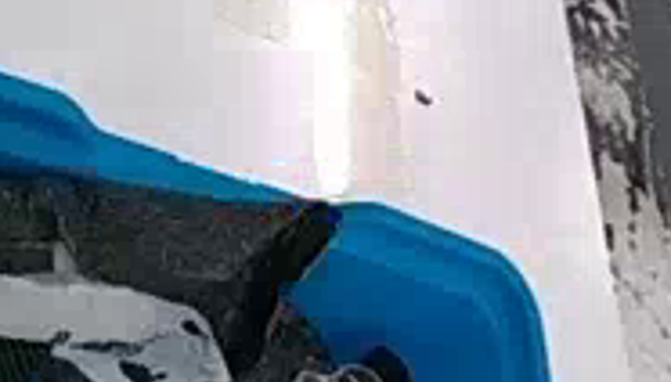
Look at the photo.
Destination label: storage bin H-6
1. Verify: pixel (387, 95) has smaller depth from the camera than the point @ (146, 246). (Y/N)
N
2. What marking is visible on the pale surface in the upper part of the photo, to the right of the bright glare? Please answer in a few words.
A small dark speck
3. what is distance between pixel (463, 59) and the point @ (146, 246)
27.3 centimeters
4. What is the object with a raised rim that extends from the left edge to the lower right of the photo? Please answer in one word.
Container
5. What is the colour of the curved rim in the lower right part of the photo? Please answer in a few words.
Bright blue
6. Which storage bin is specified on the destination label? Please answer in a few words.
H-6
